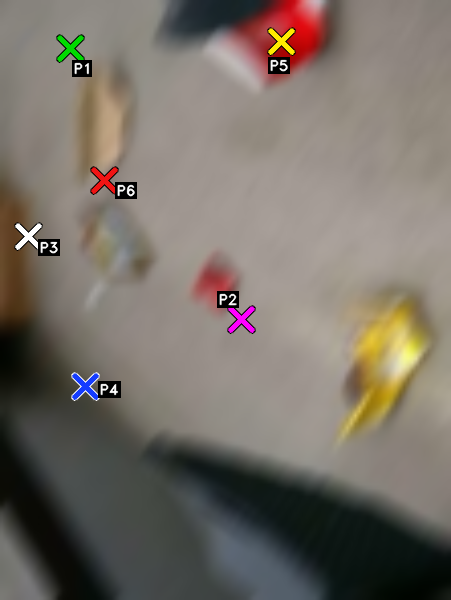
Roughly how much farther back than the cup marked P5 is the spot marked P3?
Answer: approx. 87.7 centimetres
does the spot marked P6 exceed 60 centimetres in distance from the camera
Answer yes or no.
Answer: yes
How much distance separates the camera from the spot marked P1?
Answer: approx. 101.2 centimetres
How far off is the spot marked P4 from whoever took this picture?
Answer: approx. 127.8 centimetres
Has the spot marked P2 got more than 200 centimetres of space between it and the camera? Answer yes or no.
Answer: no
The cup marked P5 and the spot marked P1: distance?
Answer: approx. 63.7 centimetres
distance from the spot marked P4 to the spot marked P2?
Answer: approx. 63.4 centimetres
